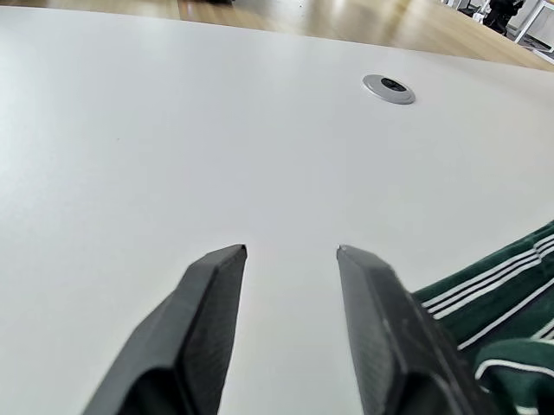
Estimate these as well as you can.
camera-to-spot at pixel 214,197 distance: 16.9 centimeters
camera-to-spot at pixel 119,16 distance: 28.6 centimeters
estimated depth of the spot at pixel 48,174: 15.7 centimeters
farther from viewpoint the spot at pixel 57,336 vs the spot at pixel 309,140: the spot at pixel 309,140
